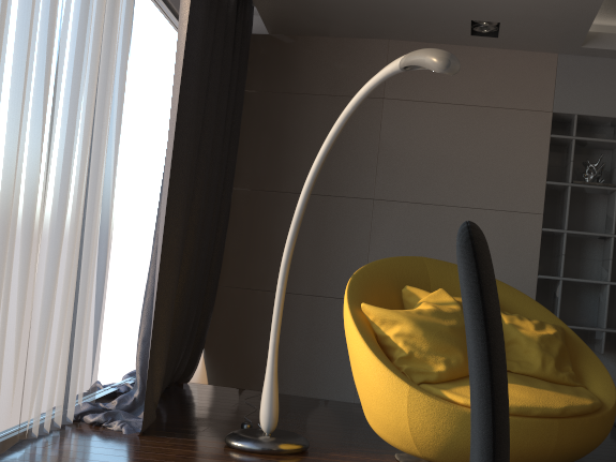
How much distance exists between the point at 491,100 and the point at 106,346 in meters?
2.95

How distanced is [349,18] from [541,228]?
1.88 metres

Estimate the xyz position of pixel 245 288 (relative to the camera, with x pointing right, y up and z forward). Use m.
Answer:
(-0.44, -0.42, 6.94)

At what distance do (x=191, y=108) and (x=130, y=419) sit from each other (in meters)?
1.62

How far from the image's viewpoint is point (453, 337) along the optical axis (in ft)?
14.3

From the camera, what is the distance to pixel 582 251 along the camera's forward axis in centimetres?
653

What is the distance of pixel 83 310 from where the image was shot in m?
4.80

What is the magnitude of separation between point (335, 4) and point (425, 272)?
6.05 ft

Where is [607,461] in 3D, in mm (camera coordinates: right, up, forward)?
(1607, -1241, 4897)

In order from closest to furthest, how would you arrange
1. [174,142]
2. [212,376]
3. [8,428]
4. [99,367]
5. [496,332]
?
[496,332], [8,428], [174,142], [99,367], [212,376]

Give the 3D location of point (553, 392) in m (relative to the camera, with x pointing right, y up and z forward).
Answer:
(1.15, -0.76, 4.30)

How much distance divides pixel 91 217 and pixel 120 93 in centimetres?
70

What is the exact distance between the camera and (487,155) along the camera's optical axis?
6328mm

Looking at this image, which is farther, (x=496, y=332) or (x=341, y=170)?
(x=341, y=170)

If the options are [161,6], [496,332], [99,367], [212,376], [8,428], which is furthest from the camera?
[212,376]

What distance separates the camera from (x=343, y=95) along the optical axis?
21.5 ft

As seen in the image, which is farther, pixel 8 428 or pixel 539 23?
pixel 539 23

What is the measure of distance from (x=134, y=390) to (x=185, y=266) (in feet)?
2.74

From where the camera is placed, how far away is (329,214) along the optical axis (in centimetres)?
654

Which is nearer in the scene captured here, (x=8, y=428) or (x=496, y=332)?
(x=496, y=332)

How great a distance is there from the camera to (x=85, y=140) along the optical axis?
457 centimetres

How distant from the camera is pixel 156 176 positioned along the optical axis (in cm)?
648

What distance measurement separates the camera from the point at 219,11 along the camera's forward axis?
5.62m
